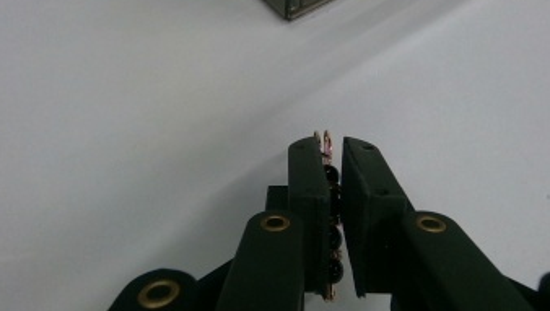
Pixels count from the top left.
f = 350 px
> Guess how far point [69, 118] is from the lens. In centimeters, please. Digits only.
15
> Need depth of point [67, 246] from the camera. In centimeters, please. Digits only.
13
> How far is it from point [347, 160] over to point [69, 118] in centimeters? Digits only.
12
